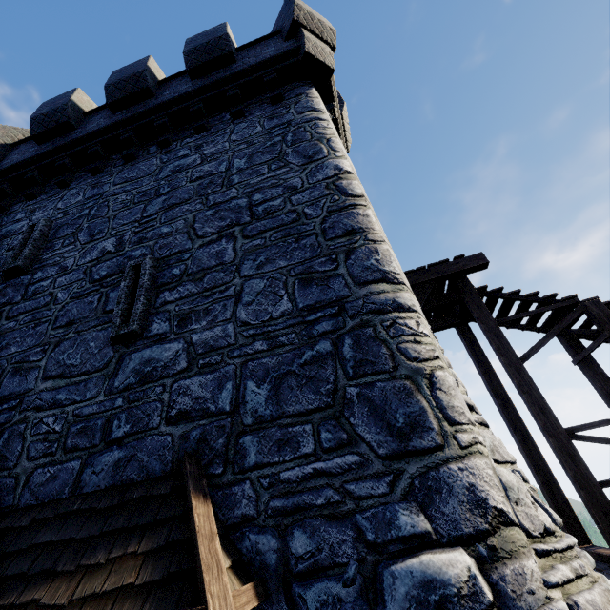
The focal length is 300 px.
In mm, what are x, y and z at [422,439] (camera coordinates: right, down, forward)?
(1058, 1212, 2740)

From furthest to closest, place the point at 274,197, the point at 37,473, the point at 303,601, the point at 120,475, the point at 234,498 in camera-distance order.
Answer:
1. the point at 274,197
2. the point at 37,473
3. the point at 120,475
4. the point at 234,498
5. the point at 303,601

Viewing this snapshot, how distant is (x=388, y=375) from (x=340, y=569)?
1654 millimetres

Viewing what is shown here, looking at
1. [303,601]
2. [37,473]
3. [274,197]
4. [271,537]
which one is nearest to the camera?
[303,601]

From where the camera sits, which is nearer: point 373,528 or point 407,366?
point 373,528

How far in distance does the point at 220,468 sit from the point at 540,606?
269 cm

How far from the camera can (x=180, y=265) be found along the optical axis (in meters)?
5.01

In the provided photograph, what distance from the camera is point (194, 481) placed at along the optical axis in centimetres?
288

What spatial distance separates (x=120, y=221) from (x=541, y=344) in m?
9.67

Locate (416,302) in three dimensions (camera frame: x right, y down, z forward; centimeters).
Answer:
(138, -3, 379)

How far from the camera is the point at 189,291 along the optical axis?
462 cm

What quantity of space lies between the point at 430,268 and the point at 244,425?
233 inches

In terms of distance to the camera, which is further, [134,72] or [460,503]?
[134,72]

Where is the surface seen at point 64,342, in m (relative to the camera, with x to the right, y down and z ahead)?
(-3.76, 0.59, 4.76)

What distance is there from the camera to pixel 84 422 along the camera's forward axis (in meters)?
3.84

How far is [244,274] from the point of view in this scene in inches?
177

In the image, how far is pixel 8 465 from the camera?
12.5 ft

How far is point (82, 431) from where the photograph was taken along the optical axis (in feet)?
12.4

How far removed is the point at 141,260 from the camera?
516cm

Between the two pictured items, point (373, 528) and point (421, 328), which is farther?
point (421, 328)

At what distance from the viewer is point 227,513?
9.35ft

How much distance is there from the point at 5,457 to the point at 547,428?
8984 millimetres

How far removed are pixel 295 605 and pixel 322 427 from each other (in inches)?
52.1
